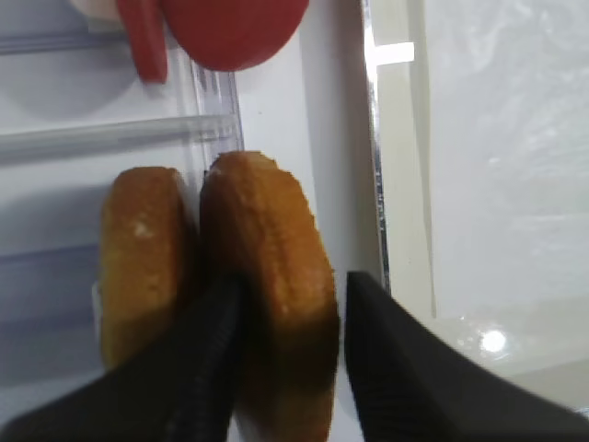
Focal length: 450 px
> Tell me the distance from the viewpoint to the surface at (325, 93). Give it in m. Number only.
0.20
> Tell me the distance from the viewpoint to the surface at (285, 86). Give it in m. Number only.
0.20
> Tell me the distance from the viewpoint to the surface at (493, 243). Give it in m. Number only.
0.23
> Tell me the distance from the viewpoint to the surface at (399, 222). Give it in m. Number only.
0.22
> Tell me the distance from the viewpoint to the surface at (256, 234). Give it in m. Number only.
0.11
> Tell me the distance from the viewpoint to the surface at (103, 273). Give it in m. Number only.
0.11
